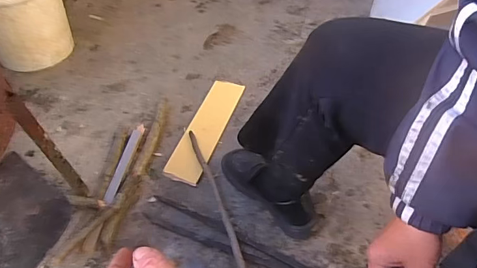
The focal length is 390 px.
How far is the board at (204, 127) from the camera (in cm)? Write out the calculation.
Edge pixels: (229, 82), (178, 181)
True size ~ 27.1 cm
Size in the image = sqrt((229 - 178)**2 + (181 - 82)**2) = 111 px
Depth = focal length * true size / size in the image = 390 * 27.1 / 111 = 95.2 cm
